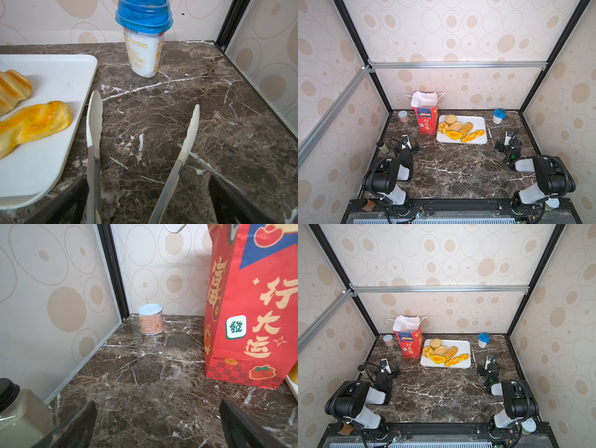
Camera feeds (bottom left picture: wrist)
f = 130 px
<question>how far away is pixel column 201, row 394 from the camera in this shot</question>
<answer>roughly 20.9 cm</answer>
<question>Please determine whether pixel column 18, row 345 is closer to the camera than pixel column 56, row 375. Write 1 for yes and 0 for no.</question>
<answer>1</answer>
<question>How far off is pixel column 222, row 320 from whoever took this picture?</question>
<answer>roughly 16.7 cm</answer>
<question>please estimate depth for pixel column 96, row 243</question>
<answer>roughly 40.8 cm</answer>
